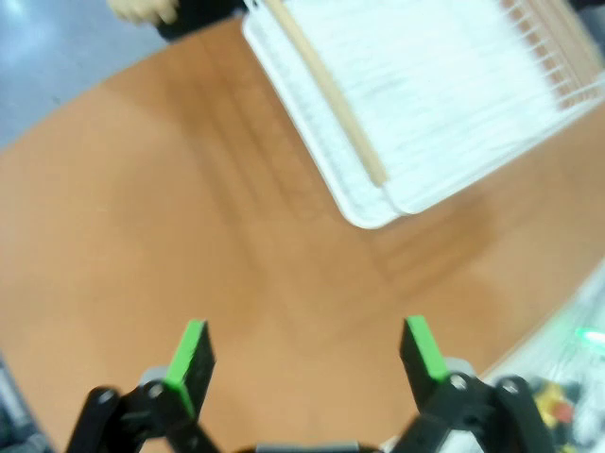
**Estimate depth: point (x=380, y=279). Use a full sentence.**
Looking through the camera, point (x=380, y=279) is about 38.9 cm away.

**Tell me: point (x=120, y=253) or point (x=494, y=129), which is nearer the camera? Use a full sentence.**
Comparing point (x=120, y=253) and point (x=494, y=129), the smaller distance from the camera belongs to point (x=120, y=253).

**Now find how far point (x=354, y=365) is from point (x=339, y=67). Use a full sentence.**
Going straight from point (x=339, y=67) to point (x=354, y=365) covers 36.5 cm.

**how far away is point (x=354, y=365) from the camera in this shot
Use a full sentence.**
Along the camera's viewing axis, point (x=354, y=365) is 37.9 cm out.

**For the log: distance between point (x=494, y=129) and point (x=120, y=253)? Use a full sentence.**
The distance from point (x=494, y=129) to point (x=120, y=253) is 51.4 cm.

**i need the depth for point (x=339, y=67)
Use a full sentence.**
In camera coordinates, point (x=339, y=67) has a depth of 39.7 cm.

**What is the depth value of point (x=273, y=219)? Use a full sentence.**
The depth of point (x=273, y=219) is 37.7 cm.

